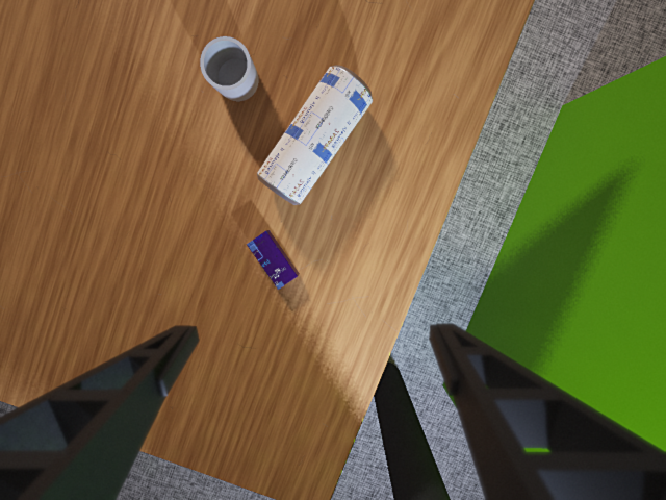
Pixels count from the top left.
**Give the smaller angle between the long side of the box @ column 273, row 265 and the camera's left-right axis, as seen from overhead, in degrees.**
about 56°

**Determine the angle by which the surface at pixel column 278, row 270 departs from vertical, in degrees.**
about 90°

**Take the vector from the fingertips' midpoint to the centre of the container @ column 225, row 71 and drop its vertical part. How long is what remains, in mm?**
about 204 millimetres

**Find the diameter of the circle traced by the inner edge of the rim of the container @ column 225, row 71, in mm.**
about 42 millimetres

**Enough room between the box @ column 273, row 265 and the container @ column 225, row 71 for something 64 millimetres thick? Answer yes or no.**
yes

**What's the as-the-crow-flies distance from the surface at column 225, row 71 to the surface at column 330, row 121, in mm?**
about 136 millimetres

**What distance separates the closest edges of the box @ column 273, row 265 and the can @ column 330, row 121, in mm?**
about 40 millimetres

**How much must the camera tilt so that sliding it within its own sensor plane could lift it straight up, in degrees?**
about 84°

